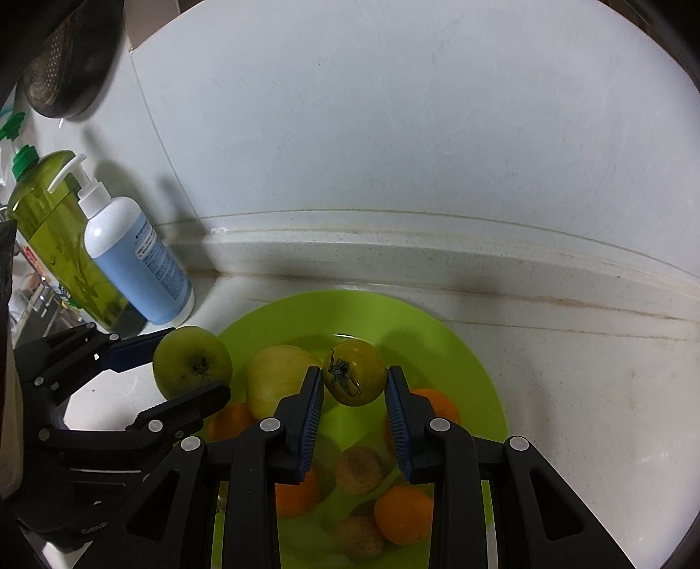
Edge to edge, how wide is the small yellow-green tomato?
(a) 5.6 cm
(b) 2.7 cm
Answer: (b) 2.7 cm
